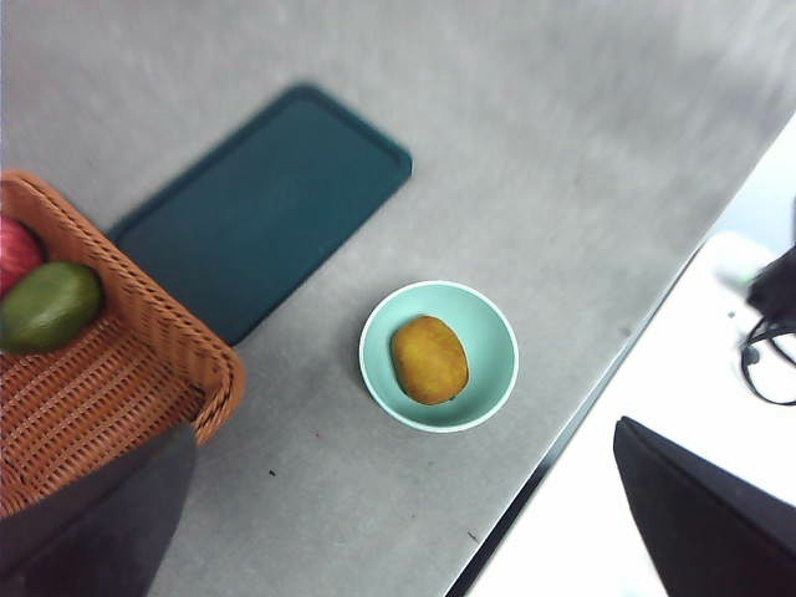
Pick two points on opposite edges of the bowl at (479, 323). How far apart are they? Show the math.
Physical size ≈ 12.1 cm
Edge pixels: (360, 356), (518, 356)
Size in pixels = 518 − 360 = 158 px
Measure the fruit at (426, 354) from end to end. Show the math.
Physical size ≈ 6.8 cm
Edge pixels: (413, 319), (444, 399)
Size in pixels = √((444 − 413)² + (399 − 319)²) = 86 px
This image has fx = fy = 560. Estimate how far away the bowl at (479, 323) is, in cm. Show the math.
Distance from the camera = focal length × physical size ÷ size in pixels = 560 × 12.1 ÷ 158 = 42.9 cm
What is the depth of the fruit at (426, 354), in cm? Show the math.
Distance from the camera = focal length × physical size ÷ size in pixels = 560 × 6.8 ÷ 86 = 44.3 cm
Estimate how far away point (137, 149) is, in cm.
55.7
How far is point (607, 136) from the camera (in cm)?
59.2
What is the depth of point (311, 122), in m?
0.58
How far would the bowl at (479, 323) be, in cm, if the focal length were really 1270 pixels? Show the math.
Distance from the camera = focal length × physical size ÷ size in pixels = 1270 × 12.1 ÷ 158 = 97.3 cm
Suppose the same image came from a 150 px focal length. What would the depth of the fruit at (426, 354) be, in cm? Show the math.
Distance from the camera = focal length × physical size ÷ size in pixels = 150 × 6.8 ÷ 86 = 11.9 cm
